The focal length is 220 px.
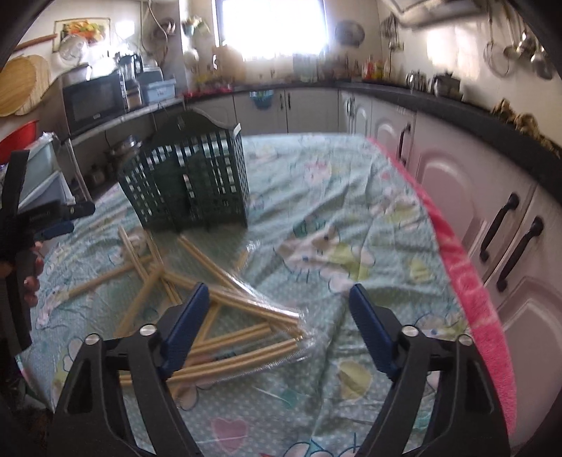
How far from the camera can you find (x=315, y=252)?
0.243 m

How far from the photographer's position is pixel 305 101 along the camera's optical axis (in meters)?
1.433

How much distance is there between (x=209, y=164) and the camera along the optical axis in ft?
0.777

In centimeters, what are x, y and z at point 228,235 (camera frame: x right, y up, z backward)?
(-6.7, -0.6, -28.2)

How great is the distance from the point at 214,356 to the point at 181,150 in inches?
11.07

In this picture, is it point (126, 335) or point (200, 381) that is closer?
point (200, 381)

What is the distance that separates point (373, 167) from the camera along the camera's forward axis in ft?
1.315

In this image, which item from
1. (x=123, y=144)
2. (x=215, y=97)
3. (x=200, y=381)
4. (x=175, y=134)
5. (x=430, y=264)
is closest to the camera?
(x=200, y=381)

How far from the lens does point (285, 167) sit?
1.412 ft

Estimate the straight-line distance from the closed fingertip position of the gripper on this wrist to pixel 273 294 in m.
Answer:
0.080

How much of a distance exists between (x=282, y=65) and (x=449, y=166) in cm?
204.4

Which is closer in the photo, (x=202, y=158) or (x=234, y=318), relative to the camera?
(x=234, y=318)

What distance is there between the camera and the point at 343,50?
1.447 m

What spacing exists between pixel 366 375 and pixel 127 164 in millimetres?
382

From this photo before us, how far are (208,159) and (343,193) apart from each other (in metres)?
0.208

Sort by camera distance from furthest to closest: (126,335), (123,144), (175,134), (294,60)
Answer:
(294,60), (123,144), (175,134), (126,335)

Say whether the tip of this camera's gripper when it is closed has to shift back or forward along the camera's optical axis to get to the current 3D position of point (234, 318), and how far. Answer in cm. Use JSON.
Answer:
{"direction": "forward", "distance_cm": 5.6}

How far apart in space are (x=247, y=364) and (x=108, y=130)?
5.686 feet

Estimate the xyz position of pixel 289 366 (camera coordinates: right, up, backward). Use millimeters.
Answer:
(8, -104, -142)

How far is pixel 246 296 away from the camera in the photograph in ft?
0.605

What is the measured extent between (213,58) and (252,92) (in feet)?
2.121

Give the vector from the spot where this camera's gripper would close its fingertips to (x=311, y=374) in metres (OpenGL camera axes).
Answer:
(0.023, -0.073, -0.007)

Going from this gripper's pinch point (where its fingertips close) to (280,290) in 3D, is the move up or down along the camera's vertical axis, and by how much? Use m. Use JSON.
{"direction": "down", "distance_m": 0.022}

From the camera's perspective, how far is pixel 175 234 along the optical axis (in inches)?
11.63

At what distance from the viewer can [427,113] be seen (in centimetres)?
34.2

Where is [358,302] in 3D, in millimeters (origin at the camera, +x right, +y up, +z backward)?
(39, -35, -98)
